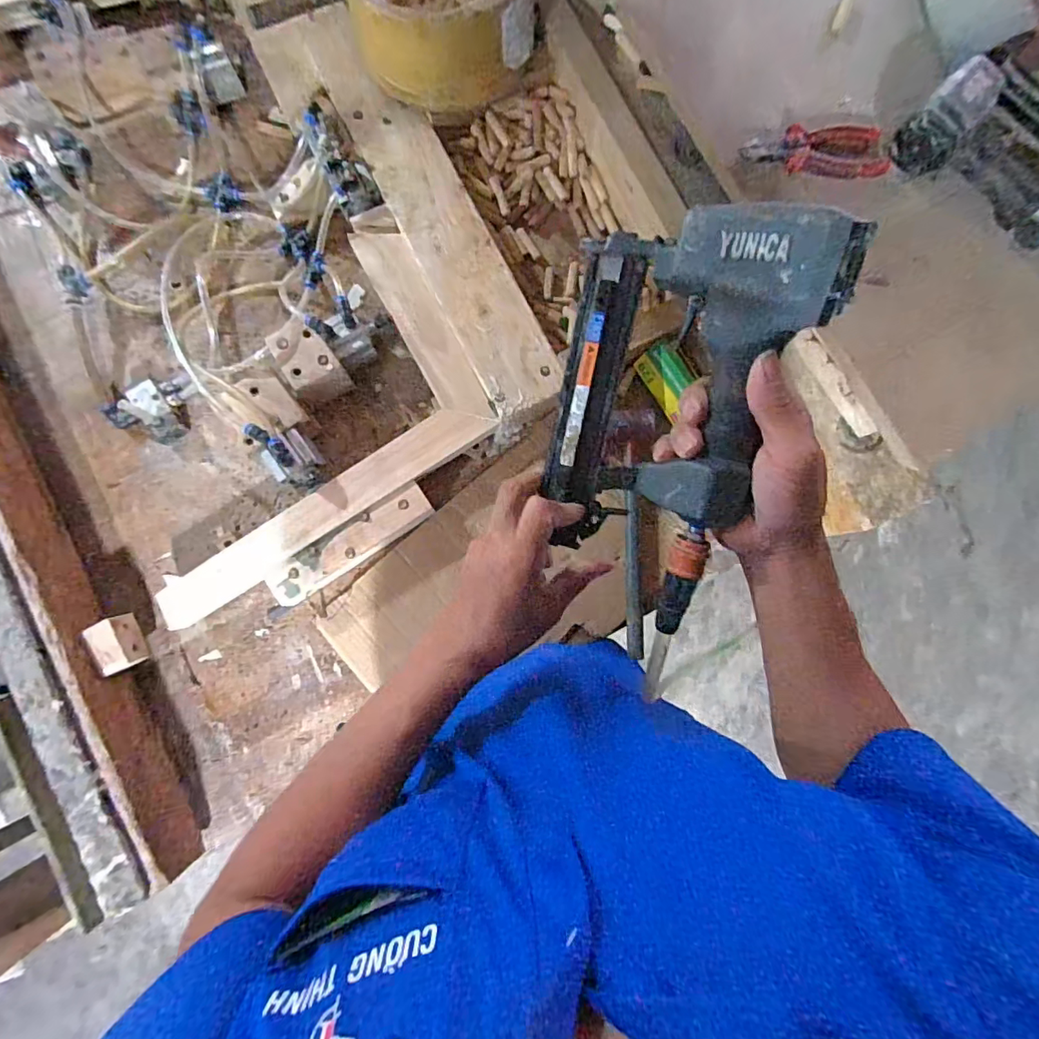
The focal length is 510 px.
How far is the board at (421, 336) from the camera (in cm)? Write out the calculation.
Edge pixels: (374, 233), (469, 414)
Real span ≈ 26.0 cm
Apparent span = √((469 - 374)² + (414 - 233)²) = 204 px
Distance from the camera = focal length · real span / apparent span = 510 · 26.0 / 204 = 65.0 cm
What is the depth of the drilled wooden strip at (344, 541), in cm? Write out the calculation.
Edge pixels: (271, 595), (427, 499)
Real span ≈ 22.1 cm
Apparent span = √((427 - 271)² + (595 - 499)²) = 183 px
Distance from the camera = focal length · real span / apparent span = 510 · 22.1 / 183 = 61.6 cm
